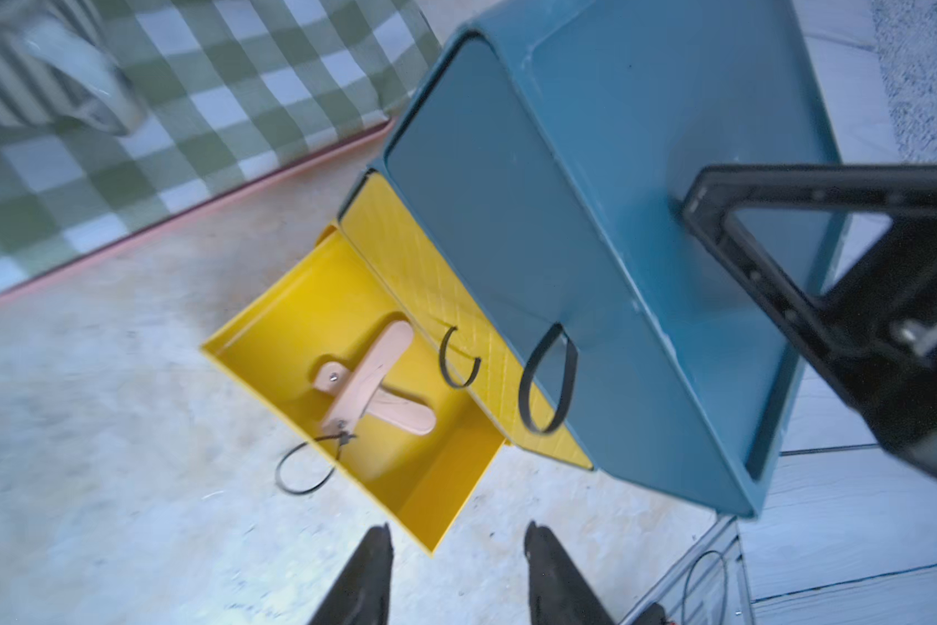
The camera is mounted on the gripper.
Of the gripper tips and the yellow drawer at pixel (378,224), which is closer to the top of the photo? the yellow drawer at pixel (378,224)
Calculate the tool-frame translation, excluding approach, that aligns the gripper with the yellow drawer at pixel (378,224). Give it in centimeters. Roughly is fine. 3 to the left; 5 up
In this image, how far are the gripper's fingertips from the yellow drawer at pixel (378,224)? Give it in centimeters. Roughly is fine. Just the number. 13
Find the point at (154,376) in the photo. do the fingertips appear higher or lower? lower
